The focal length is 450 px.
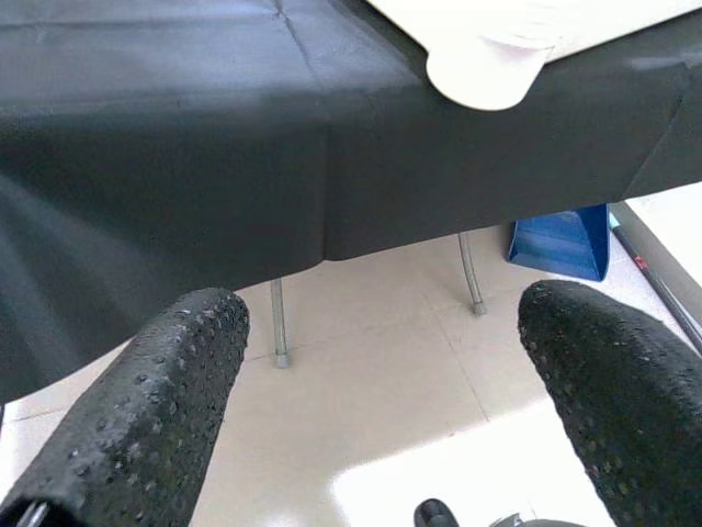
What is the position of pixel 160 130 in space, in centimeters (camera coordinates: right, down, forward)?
(-8.3, -5.8, 19.0)

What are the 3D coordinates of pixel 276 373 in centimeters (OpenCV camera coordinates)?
(-14.4, 20.4, 82.7)

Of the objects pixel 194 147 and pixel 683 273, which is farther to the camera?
pixel 683 273

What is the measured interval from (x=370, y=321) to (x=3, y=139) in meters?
0.778

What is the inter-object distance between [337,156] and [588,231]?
103.1 centimetres

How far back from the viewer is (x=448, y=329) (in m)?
0.934

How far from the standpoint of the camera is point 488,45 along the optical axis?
206 millimetres

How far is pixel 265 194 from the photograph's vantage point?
0.229 metres

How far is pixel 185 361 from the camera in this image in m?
0.069

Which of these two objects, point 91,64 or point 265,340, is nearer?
point 91,64

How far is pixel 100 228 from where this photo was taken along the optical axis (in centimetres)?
20.1

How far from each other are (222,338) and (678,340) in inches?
3.12

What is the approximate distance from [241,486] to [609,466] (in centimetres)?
76.6

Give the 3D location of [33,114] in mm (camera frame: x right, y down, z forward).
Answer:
(-125, -58, 171)

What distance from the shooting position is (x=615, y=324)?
0.076 m

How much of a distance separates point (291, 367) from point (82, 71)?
2.316 feet

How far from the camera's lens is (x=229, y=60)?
0.700 ft

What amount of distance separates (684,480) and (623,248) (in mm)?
1270

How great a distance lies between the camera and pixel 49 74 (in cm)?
18.2

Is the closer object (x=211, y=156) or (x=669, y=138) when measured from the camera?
(x=211, y=156)

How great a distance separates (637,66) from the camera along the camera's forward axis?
28.0 centimetres

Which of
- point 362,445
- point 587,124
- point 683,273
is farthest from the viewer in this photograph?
point 683,273

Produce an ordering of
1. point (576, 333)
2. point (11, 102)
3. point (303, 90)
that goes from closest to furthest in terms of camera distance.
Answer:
point (576, 333)
point (11, 102)
point (303, 90)
